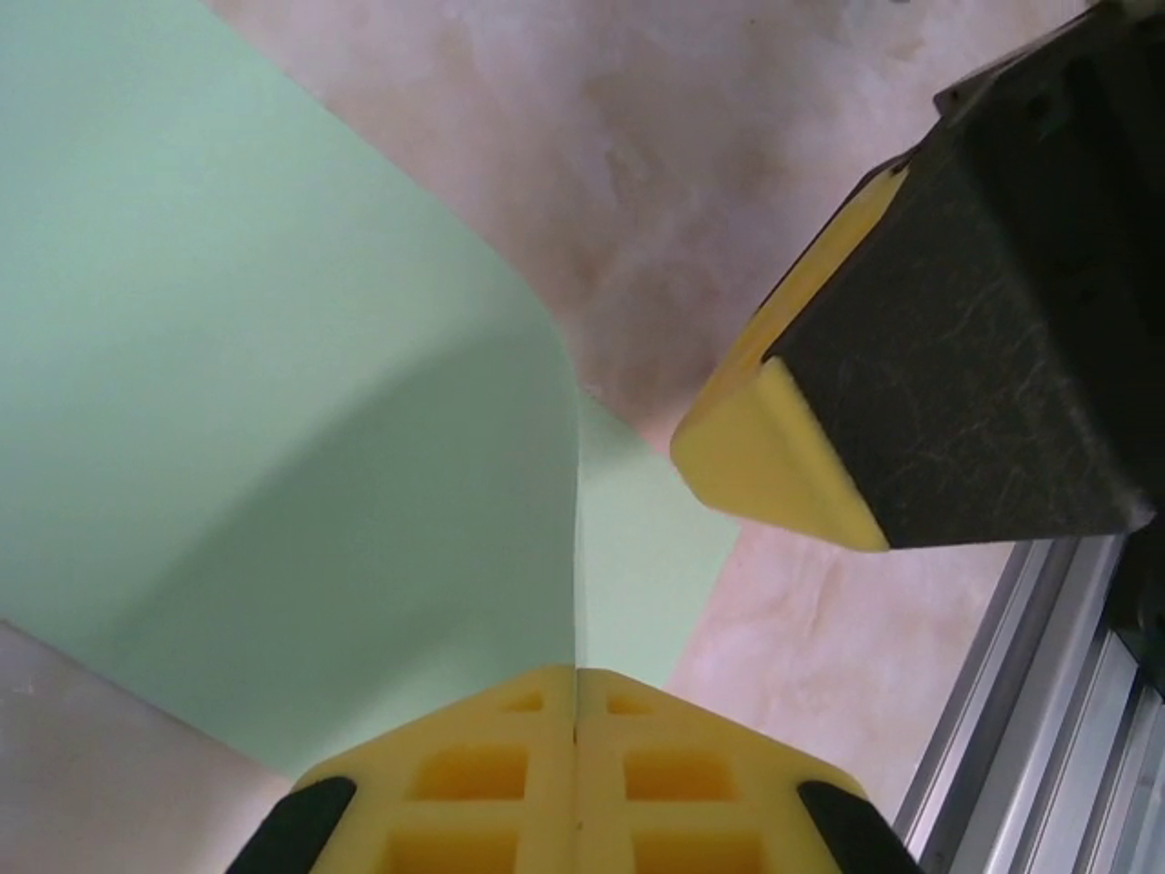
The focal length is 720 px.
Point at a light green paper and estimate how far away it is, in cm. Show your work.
Pixel: (288, 417)
Endpoints: (72, 654), (443, 208)
Size in pixels = √((443 − 72)² + (654 − 208)²) = 580 px
Actual size ≈ 10.6 cm
Distance = focal length × actual size / size in pixels = 720 × 10.6 / 580 = 13.2 cm
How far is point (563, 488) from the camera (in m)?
0.159
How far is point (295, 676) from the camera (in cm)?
12.9
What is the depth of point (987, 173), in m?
0.085
